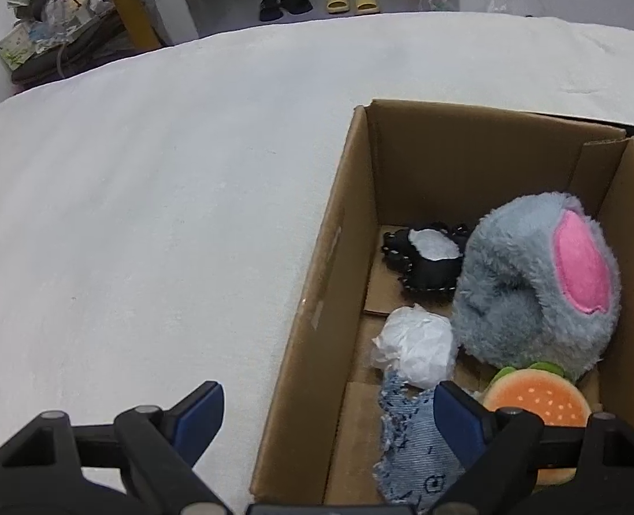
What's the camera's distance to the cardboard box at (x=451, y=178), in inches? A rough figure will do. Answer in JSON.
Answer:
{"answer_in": 9}
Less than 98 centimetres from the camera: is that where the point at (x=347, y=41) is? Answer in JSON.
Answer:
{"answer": true}
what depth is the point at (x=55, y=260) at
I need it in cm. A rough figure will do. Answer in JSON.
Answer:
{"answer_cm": 34}
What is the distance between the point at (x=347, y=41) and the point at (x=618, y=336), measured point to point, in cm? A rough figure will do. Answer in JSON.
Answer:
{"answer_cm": 45}
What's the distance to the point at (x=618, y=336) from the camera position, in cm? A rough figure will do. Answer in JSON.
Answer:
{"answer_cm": 16}
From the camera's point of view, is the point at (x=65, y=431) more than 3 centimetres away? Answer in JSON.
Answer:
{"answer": true}
